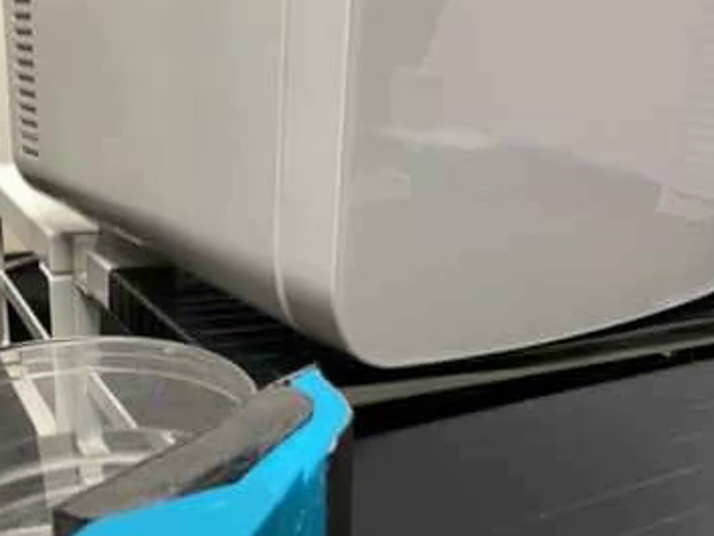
Q1. Estimate the real-world distance between the spot at pixel (128, 43) and the spot at pixel (425, 431). In m, please. Leave out the unit.
A1. 0.209

Q2. Estimate the real-world distance between the spot at pixel (464, 375) and the spot at pixel (185, 122). In m, please. Leave out the unit.
A2. 0.149

Q3. Estimate the real-world distance between the spot at pixel (494, 43) and the spot at pixel (454, 90). In m, please. Leave out the unit.
A3. 0.022

Q4. Pick the nearer of the spot at pixel (454, 90) and the spot at pixel (185, 122).
A4. spot at pixel (454, 90)

Q5. Please identify which of the spot at pixel (152, 219) and the spot at pixel (494, 43) is nearest the camera.
A5. spot at pixel (494, 43)

